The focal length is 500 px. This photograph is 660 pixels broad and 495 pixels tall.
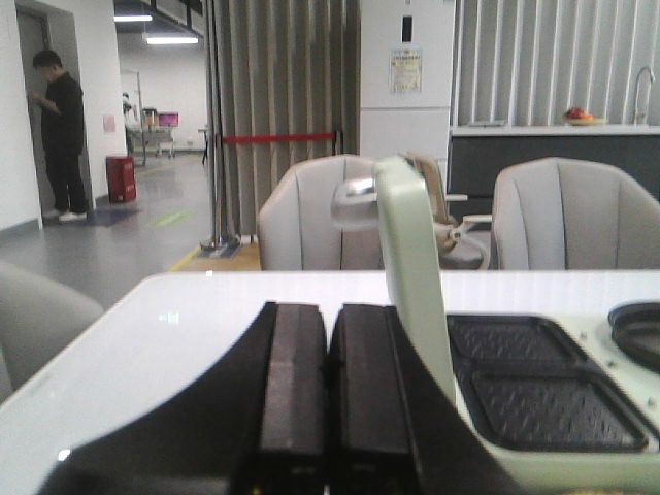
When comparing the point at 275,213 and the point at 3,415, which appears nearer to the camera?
the point at 3,415

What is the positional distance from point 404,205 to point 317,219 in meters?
1.164

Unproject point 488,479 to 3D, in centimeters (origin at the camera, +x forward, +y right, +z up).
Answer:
(6.7, 2.1, -3.3)

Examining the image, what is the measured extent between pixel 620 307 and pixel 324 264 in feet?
3.310

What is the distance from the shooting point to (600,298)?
0.809 meters

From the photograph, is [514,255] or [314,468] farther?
[514,255]

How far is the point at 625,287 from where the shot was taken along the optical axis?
85.7 cm

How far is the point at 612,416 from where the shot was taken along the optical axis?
405 mm

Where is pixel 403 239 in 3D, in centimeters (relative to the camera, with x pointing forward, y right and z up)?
(32.7, 4.7, -1.0)

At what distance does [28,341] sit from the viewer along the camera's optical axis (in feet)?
2.262

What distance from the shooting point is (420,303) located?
0.332 metres

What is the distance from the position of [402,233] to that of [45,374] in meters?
0.482

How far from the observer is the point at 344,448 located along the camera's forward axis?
7.1 centimetres

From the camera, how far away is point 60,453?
448mm

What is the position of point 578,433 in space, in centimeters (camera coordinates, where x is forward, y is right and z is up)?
(38.2, 18.5, -15.7)

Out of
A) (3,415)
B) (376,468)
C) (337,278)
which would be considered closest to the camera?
(376,468)

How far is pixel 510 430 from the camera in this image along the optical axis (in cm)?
38.8

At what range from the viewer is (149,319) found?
29.17 inches

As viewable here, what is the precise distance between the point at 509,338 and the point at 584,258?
3.146 ft

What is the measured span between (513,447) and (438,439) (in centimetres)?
33.7

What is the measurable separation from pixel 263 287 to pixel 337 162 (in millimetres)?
734

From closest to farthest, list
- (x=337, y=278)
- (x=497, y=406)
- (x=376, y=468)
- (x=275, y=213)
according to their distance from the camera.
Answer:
(x=376, y=468), (x=497, y=406), (x=337, y=278), (x=275, y=213)

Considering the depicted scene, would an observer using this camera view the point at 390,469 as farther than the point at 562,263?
No
